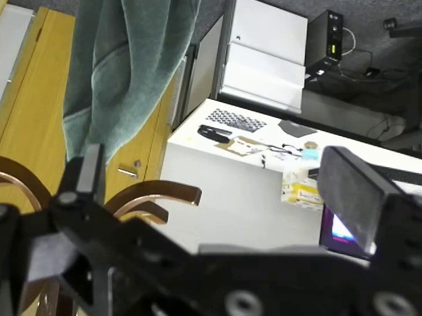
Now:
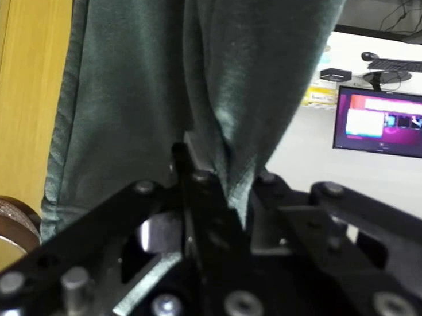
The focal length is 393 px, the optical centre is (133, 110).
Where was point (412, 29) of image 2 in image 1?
[396, 143]
